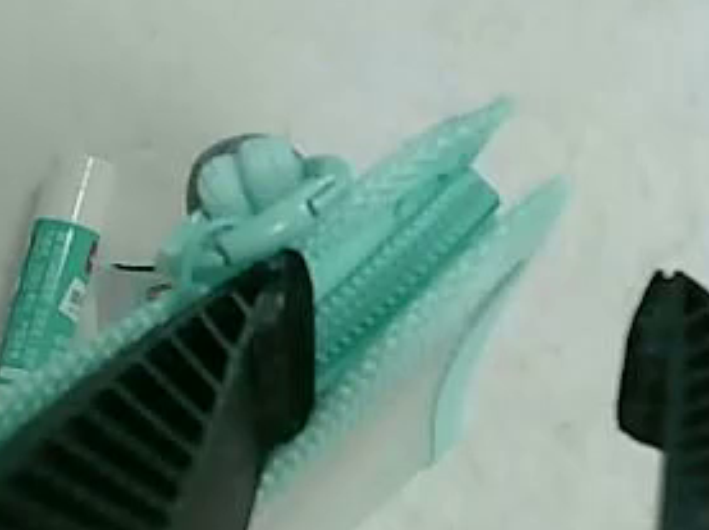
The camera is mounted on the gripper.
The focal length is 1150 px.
If I'm looking through this camera, how far away is the surface at (167, 188) in centimetres?
30.2 cm
camera to the surface at (707, 19) distance pls
Give it in centimetres.
29.5 cm
What distance is the surface at (705, 47) from the camera at in centimetres?
29.4 cm
